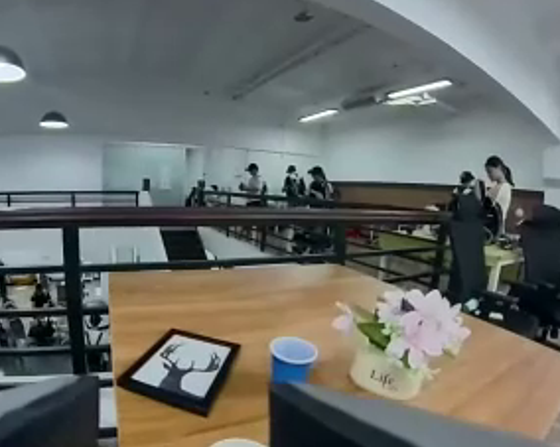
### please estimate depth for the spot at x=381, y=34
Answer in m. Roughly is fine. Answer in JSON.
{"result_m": 4.0}

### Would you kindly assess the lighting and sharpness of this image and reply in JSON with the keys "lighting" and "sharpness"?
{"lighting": "indoor, with ceiling lights on", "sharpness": "somewhat soft, with little fine detail in the background"}

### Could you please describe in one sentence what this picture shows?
A wooden table holding a framed deer picture, a blue cup and a pot of pink flowers stands beside a dark railing, with several people in the background of a large indoor space.

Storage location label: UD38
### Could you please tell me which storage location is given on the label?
UD38

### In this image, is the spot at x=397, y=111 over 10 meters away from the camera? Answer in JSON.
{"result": false}

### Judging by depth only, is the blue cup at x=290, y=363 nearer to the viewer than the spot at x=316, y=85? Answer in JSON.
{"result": true}

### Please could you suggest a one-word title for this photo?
Tabletop

